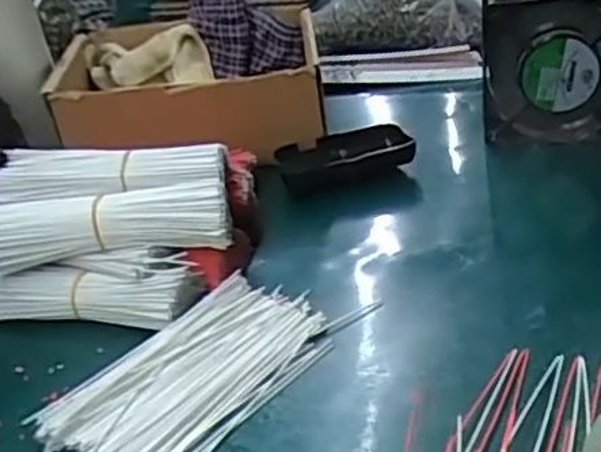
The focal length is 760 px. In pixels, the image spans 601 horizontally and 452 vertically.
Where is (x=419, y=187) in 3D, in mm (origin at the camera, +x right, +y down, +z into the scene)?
(95, -30, 600)

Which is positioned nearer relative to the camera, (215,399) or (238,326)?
(215,399)

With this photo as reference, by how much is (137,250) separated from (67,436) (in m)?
0.119

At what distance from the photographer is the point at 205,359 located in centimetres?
41.5

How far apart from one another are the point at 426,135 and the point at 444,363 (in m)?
0.383

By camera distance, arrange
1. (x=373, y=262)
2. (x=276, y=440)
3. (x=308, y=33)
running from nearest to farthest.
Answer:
(x=276, y=440)
(x=373, y=262)
(x=308, y=33)

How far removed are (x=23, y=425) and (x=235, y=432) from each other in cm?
11.2

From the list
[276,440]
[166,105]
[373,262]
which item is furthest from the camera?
[166,105]

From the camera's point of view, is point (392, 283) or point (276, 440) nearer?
point (276, 440)

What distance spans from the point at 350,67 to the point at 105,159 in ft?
1.164

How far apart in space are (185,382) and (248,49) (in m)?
0.384

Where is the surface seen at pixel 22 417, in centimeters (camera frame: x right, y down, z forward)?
(-14.4, 10.0, 41.0)

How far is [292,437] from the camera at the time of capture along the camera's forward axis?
37.1 centimetres

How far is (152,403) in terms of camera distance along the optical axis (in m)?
0.390

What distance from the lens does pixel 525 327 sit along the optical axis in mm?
417

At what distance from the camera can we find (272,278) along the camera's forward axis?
48.7cm

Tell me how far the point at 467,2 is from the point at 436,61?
10.4cm

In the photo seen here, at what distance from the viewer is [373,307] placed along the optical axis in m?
0.451

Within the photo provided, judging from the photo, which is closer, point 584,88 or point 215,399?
point 215,399

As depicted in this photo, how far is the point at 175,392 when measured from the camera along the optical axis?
395mm

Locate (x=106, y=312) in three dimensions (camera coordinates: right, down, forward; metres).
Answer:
(-0.115, 0.052, 0.465)

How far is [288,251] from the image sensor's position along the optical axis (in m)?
0.524

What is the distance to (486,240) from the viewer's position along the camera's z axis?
1.636ft
